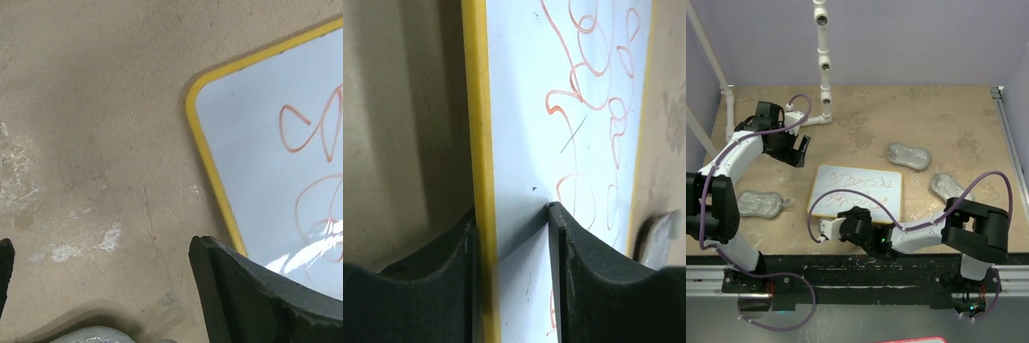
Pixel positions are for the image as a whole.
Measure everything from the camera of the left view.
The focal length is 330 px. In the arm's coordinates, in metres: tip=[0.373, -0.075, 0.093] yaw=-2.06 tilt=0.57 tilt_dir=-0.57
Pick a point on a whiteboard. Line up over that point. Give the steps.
Whiteboard: pixel (333, 154)
Where the gripper would land: (106, 191)
Error right in the picture ≈ 0.159 m
Error up in the picture ≈ 0.026 m
Picture right, in the arm's axes = (cos(yaw), sin(yaw)) = (cos(-2.06), sin(-2.06)) = (-0.470, -0.883)
Picture up, in the arm's axes = (-sin(yaw), cos(yaw)) = (0.883, -0.470)
Move = error right * picture right + error up * picture up = 0.159 * (-0.470, -0.883) + 0.026 * (0.883, -0.470) = (-0.052, -0.153) m
Goal = tip + move = (0.373, -0.075) + (-0.052, -0.153) = (0.321, -0.228) m
Length of the move = sqrt((-0.052)^2 + (-0.153)^2) = 0.162 m
Already lined up (within 0.02 m)? 0.162 >= 0.02, so no
